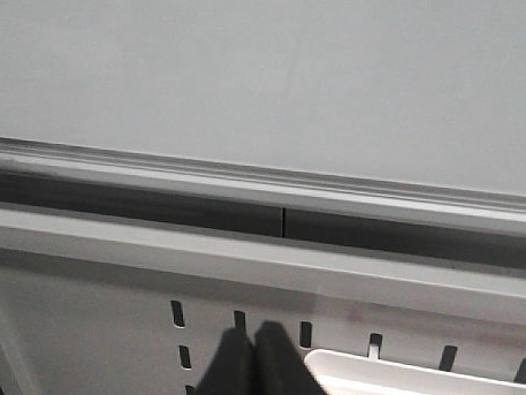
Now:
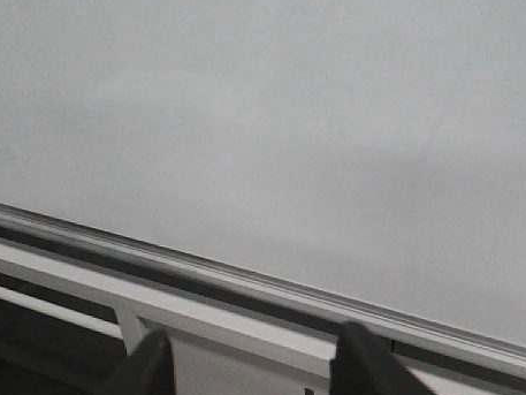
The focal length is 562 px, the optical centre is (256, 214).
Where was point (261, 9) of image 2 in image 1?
out of view
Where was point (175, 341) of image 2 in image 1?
[12, 270]
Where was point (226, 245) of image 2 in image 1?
[45, 117]
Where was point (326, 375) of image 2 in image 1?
[191, 275]
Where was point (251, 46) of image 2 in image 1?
out of view
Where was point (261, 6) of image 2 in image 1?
out of view
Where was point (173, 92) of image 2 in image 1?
out of view
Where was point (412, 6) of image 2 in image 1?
out of view
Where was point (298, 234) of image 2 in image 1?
[127, 82]
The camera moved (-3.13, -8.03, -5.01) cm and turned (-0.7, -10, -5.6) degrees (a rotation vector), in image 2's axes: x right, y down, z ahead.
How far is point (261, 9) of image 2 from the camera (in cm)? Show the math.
In image 1: out of view, so can't triangulate
Estimated depth ≈ 25.1 cm
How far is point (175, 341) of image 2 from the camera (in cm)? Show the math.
In image 1: (12, 270)
Lens distortion: small
Corrected for the turn = (12, 270) rotated by (0.7, 10, 5.6) degrees = (118, 242)
Parallax in y = 242 - 341 = -99 px
Pixels from centre = 242 - 214 = 28 px
Depth = (focal length · move down - pixels from centre · move ahead) / parallax = (562 · (-8.03) - 28 · (-5.01)) / (-99) = (-4512.86 - (-140.28)) / (-99) = -4372.58 / (-99) = 44.2 cm
